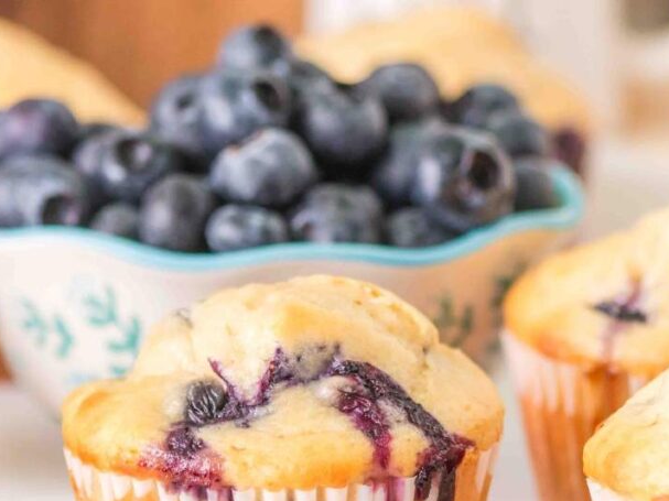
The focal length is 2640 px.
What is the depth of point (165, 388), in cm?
44.4
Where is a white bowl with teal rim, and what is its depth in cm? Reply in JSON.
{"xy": [140, 284], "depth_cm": 51.0}
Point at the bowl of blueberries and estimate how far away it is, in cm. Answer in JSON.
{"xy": [254, 205], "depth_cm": 51.1}
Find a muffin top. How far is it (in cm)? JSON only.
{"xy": [287, 394], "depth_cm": 43.8}
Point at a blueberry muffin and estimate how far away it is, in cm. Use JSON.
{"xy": [287, 482], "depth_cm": 42.9}
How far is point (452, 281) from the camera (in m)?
0.53
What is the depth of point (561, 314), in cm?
49.8
